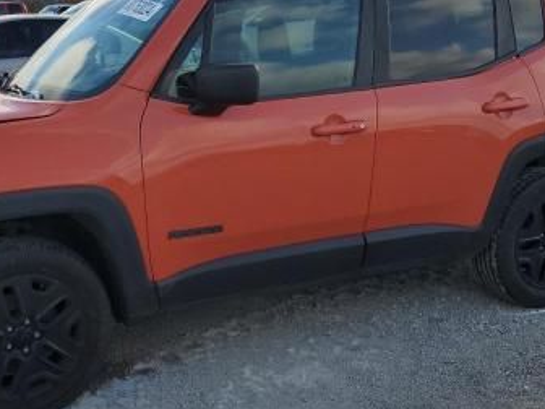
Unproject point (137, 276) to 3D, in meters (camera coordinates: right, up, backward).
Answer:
(-0.58, -0.31, -3.30)

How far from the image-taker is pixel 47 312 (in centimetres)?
317

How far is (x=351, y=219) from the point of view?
3787mm

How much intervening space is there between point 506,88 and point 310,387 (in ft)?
5.90

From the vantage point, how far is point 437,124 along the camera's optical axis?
12.7 ft

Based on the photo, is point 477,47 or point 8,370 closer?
point 8,370

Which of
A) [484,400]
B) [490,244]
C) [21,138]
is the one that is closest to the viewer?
[21,138]

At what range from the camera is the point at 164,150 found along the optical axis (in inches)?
127

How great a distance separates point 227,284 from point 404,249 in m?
0.97

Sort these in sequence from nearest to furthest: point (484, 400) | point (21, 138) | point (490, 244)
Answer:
point (21, 138) < point (484, 400) < point (490, 244)

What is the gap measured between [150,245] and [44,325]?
0.55 metres

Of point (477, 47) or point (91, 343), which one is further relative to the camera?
point (477, 47)

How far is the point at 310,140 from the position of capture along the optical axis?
354cm

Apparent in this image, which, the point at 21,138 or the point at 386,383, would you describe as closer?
the point at 21,138

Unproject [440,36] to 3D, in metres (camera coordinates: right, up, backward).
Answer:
(0.83, 0.84, -3.99)

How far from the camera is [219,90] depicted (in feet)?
10.3

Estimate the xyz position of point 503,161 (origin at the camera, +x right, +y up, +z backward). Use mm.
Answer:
(1163, 221, -4113)

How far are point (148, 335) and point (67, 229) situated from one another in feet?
3.27

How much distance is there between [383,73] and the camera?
3786 mm

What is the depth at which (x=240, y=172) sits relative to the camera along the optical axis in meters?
3.40

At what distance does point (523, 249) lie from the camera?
439 cm

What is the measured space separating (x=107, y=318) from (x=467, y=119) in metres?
2.00

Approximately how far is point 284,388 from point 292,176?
973 millimetres
